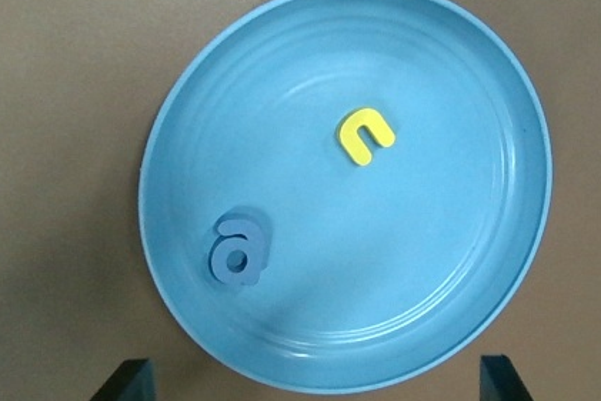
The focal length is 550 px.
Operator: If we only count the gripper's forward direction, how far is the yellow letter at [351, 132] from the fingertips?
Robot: 10.3cm.
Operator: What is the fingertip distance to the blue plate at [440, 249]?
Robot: 14.0cm.
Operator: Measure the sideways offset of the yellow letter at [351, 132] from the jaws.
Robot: 1.0cm to the right.
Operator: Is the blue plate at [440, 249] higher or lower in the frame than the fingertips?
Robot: Higher.
